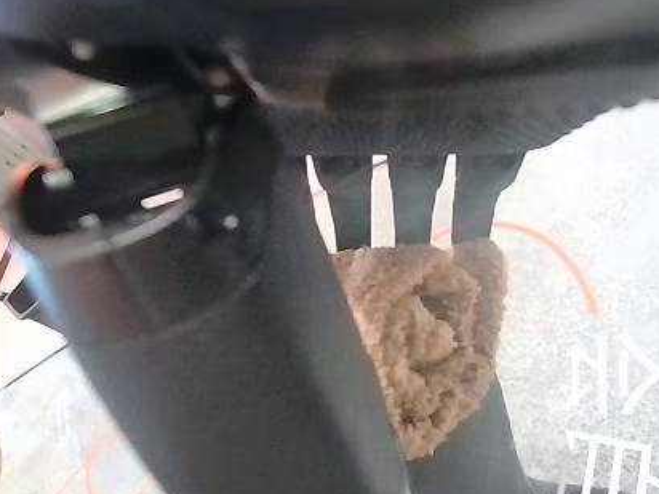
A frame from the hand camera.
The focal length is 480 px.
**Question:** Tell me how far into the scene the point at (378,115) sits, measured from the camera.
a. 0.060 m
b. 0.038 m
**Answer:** a

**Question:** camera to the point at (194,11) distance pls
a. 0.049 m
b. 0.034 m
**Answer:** a

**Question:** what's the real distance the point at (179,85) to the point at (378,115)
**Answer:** 0.022 m

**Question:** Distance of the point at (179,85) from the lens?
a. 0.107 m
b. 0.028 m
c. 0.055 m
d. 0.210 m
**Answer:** c

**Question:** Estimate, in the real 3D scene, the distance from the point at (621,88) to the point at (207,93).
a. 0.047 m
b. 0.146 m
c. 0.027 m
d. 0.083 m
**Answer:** a

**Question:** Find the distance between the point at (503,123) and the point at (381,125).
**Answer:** 0.016 m

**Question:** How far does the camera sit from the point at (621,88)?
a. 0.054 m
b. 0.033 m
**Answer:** a

